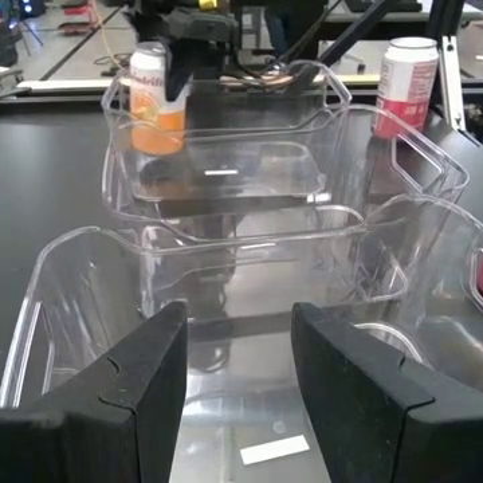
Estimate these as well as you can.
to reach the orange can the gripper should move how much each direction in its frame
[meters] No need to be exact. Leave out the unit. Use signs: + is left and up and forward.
+0.07, +0.01, +0.43
